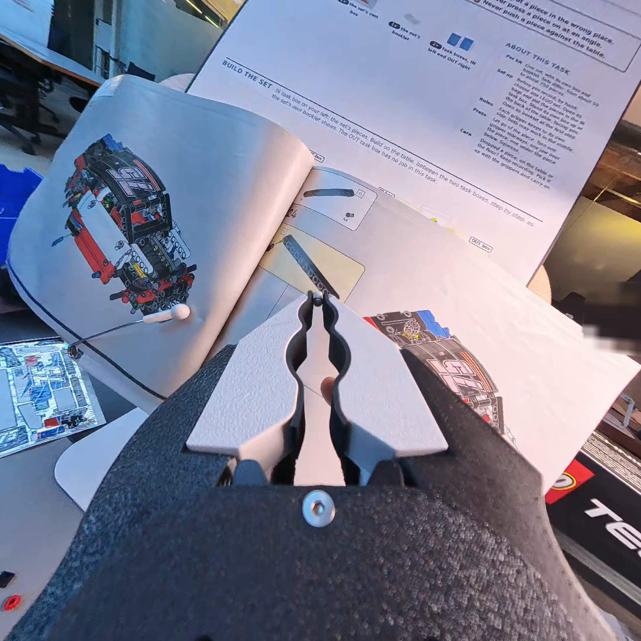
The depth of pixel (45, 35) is 2728 mm.
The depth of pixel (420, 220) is 169 mm.
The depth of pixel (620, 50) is 192 mm.
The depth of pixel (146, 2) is 3794 mm.
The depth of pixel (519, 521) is 52 mm.
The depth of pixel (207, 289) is 172 mm.
